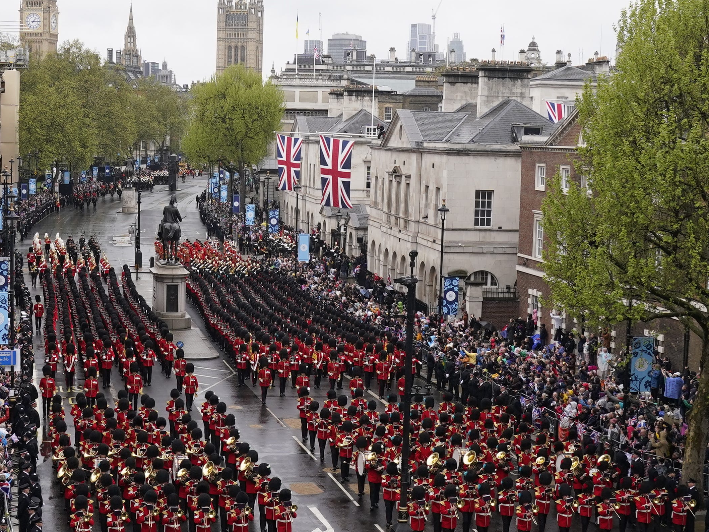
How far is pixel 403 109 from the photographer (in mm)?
64588

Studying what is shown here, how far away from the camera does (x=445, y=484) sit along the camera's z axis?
80.3ft

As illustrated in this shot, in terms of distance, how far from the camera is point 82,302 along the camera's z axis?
47067mm

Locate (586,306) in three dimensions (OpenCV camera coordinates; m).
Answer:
(4.99, 0.89, 28.42)

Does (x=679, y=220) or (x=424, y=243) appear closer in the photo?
(x=679, y=220)

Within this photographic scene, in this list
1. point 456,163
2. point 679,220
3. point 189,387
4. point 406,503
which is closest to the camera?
point 406,503

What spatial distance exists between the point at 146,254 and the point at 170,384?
35860mm

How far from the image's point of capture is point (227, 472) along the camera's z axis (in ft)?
78.9

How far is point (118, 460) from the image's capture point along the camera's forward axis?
24466 mm

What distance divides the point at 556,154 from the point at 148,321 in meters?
15.7

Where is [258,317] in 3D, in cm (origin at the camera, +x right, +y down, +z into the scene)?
(-327, 176, 4398)

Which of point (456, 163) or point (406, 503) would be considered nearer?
point (406, 503)

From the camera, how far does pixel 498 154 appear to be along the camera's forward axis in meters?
53.5

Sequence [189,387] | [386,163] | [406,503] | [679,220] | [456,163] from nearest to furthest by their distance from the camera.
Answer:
[406,503] → [679,220] → [189,387] → [456,163] → [386,163]

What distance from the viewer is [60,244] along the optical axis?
6300 cm

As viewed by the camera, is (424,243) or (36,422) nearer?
(36,422)

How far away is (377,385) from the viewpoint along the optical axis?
1540 inches

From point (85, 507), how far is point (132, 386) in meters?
13.1

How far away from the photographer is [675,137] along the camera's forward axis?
28133mm

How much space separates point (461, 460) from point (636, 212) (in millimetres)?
6364

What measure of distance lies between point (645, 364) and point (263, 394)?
35.1ft

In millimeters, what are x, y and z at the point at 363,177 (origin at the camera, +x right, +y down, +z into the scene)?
(494, -4916, 72379)

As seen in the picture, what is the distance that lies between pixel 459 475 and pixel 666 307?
756 cm
